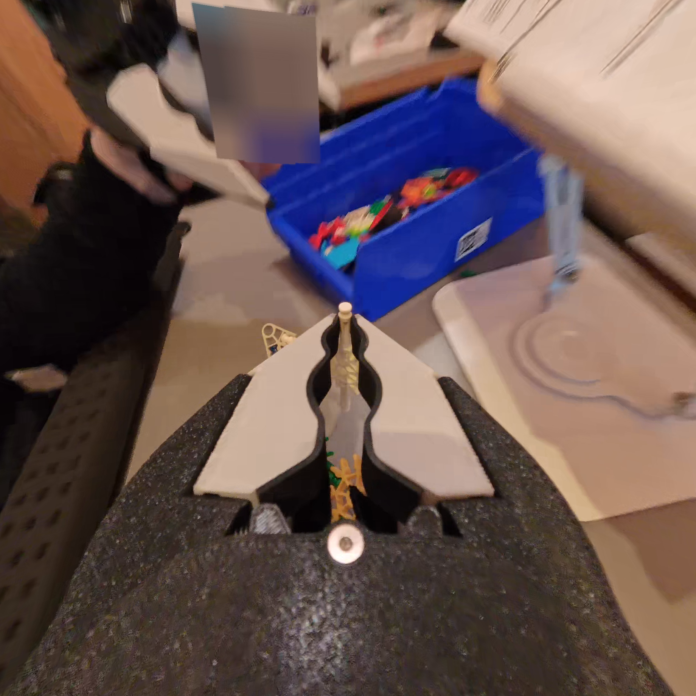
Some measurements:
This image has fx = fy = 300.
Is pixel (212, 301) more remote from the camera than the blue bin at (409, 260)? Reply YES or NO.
YES.
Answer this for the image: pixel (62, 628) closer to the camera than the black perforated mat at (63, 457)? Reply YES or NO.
YES.
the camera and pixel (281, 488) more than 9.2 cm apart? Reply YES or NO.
NO.
